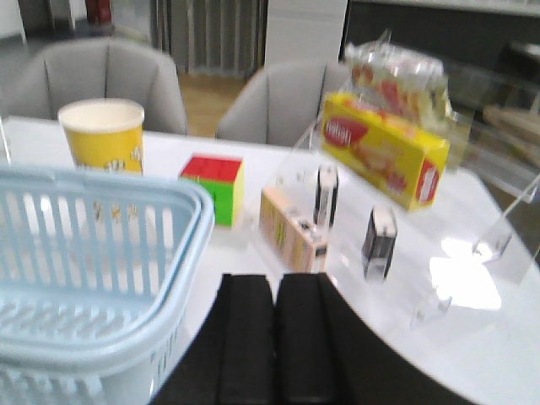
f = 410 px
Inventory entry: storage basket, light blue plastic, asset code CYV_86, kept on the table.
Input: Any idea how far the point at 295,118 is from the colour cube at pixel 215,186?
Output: 22.0 inches
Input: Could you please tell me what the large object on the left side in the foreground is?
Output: A pale blue plastic basket
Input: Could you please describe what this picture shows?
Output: A white table holds a light blue basket, a yellow cup, a colourful cube and several small boxes and packages, with grey chairs behind it and dark gripper fingers at the bottom edge.
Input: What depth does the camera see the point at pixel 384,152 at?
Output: 19.5 inches
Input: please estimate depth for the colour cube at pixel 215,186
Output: 25.1 inches
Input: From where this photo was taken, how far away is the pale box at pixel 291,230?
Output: 22.0 inches
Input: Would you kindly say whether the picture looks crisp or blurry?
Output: Rather soft and blurry
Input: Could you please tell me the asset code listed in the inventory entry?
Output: CYV_86
